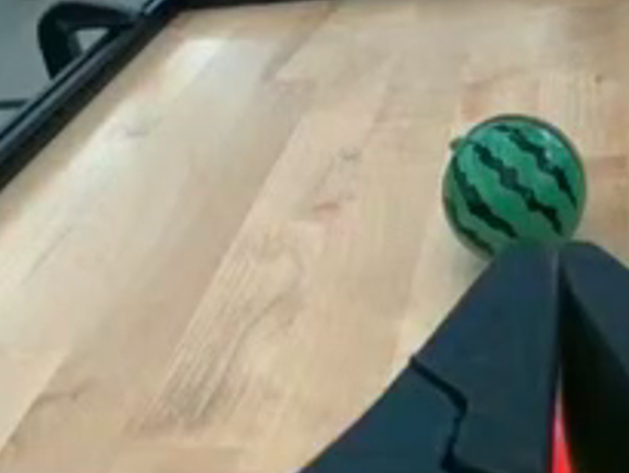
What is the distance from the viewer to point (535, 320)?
0.083 meters

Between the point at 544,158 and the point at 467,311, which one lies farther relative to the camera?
the point at 544,158

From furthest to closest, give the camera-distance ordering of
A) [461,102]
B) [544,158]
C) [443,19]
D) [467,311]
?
[443,19], [461,102], [544,158], [467,311]

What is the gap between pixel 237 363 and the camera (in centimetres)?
40.8

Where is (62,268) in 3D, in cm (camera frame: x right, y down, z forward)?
(-11.7, 1.4, 50.3)

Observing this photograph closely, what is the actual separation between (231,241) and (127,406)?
0.375 feet

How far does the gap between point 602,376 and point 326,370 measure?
314 mm

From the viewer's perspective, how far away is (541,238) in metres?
0.398

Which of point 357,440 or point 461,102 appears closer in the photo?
point 357,440

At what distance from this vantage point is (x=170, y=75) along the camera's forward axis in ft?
2.268

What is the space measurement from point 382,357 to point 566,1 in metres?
0.380

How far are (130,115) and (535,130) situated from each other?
320 mm

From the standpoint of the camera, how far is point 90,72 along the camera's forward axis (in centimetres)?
69.0

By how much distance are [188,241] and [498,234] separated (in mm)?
168

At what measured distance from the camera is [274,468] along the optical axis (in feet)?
1.163

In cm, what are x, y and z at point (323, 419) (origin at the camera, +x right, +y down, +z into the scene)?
(0.5, 6.5, 37.0)

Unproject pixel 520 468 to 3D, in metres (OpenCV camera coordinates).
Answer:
(0.013, 0.014, 0.061)

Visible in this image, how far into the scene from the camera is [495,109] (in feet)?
1.813

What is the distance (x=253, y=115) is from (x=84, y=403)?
0.248 metres

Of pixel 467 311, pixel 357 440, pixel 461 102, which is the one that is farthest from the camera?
pixel 461 102

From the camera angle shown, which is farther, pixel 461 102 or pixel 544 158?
pixel 461 102

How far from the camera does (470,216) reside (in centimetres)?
40.2

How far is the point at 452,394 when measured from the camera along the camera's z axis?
71 mm
